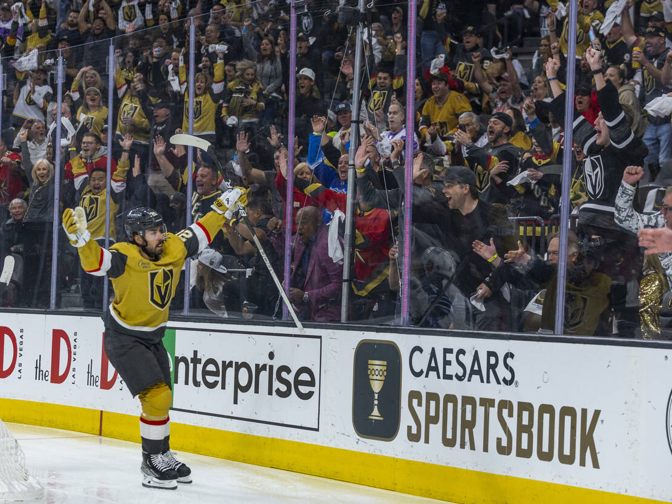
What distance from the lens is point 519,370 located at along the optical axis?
778cm

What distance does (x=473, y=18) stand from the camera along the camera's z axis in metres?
9.08

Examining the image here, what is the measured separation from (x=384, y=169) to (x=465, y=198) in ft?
2.92

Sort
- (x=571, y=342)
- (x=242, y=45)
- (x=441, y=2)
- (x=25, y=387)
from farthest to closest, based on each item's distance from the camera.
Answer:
(x=25, y=387)
(x=242, y=45)
(x=441, y=2)
(x=571, y=342)

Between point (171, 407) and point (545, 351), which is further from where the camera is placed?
point (171, 407)

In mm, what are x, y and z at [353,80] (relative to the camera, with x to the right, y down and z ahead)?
(98, -952, 9673)

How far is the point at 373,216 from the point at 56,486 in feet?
7.33

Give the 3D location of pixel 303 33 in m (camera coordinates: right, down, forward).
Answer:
(-0.19, -1.29, 10.25)

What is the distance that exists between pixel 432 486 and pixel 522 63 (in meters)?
2.12

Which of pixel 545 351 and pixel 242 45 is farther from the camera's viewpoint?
pixel 242 45

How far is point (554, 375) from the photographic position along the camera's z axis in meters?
7.50

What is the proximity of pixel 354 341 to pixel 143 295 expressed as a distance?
1155mm

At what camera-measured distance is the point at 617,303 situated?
288 inches

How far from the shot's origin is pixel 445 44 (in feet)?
29.7

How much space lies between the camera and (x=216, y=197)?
444 inches

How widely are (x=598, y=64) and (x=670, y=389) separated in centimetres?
184

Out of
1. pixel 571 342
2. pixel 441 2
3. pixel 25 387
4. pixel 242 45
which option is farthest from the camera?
pixel 25 387

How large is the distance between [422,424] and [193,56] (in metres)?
4.01

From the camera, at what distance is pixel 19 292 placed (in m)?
13.8

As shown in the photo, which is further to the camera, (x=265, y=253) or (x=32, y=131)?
(x=32, y=131)

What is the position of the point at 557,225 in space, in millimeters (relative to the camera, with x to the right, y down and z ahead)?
(1001, -118, 7854)

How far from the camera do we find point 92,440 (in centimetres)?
1184

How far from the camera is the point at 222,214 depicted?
10012mm
